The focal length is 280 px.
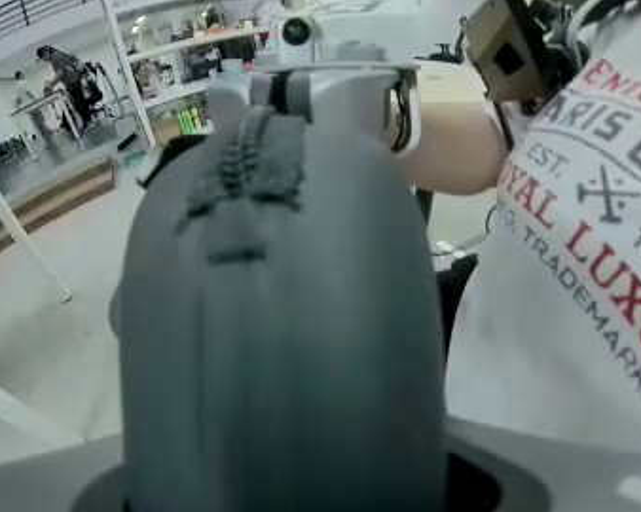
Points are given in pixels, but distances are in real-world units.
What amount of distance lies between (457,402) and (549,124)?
28.2cm

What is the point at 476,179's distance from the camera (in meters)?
0.316

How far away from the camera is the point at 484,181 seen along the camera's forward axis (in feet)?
1.049

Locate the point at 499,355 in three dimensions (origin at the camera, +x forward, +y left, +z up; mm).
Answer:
(234, -167, -91)

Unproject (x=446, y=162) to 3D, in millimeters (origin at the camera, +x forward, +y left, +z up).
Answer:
(301, -141, 106)

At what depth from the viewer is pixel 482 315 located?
0.269 meters

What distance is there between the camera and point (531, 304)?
0.195 m

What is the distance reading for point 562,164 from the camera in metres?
0.167

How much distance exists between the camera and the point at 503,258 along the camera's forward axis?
0.237 metres

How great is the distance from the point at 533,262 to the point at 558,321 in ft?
0.157

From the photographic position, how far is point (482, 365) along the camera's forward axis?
0.833 feet

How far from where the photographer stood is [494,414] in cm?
22.6
